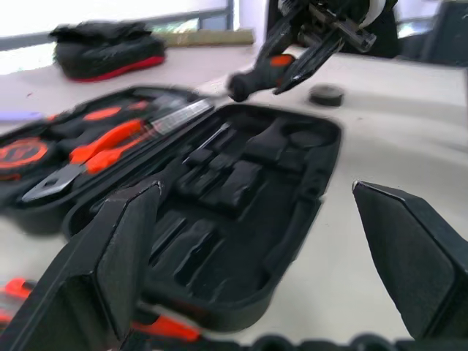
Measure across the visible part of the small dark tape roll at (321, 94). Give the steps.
True size ≈ 4.6 cm
Endpoints: (310, 93), (343, 97)
Size in the image = √((343 − 310)² + (97 − 93)²) = 33 px
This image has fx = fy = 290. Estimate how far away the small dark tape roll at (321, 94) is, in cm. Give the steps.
Distance from the camera = focal length × true size / size in the image = 290 × 4.6 / 33 = 40.4 cm
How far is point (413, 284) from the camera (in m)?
0.071
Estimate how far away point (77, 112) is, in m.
0.301
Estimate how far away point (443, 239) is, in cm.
6.4
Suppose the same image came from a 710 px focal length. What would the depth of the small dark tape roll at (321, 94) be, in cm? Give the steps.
Distance from the camera = focal length × true size / size in the image = 710 × 4.6 / 33 = 99.0 cm
